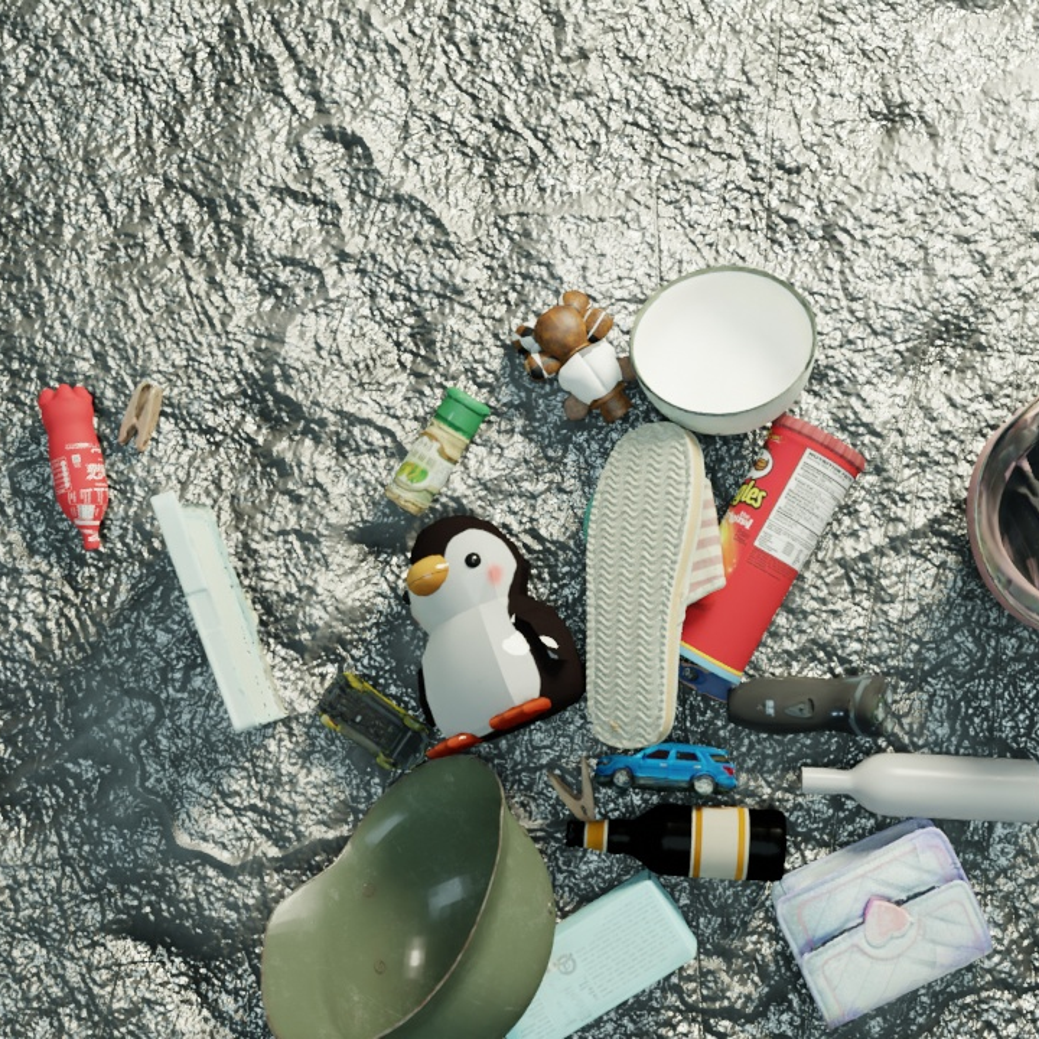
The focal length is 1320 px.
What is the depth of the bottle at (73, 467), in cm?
113.3
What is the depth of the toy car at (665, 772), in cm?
111.5
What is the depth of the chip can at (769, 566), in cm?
110.3
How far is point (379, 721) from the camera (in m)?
1.11
